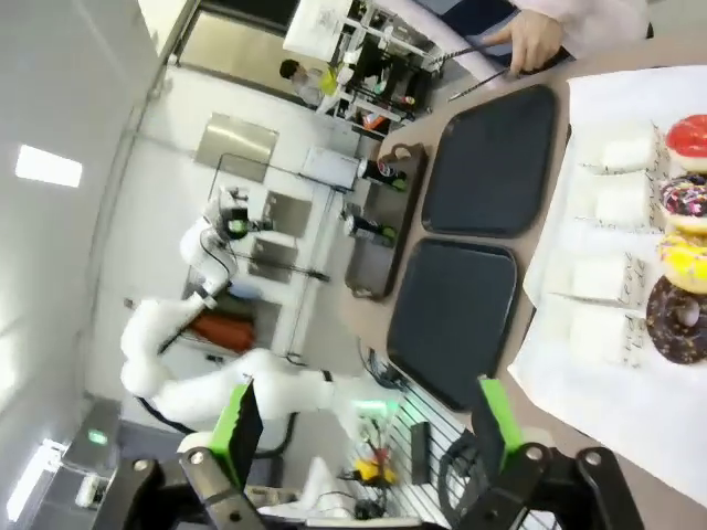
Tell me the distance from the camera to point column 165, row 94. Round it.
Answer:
3.0 metres
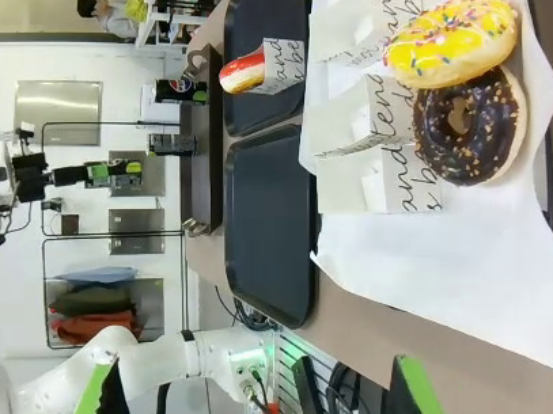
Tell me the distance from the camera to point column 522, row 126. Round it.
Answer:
0.3 metres
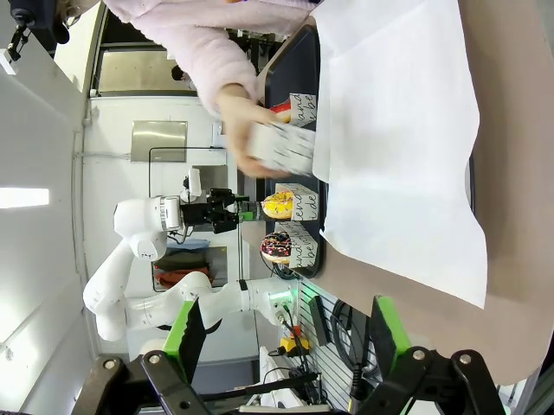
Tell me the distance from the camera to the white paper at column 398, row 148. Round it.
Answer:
0.3 metres
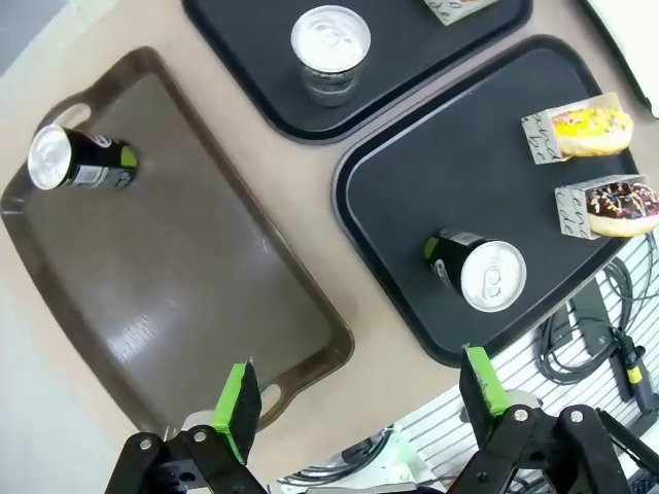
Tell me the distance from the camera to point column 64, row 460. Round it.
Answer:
0.4 metres
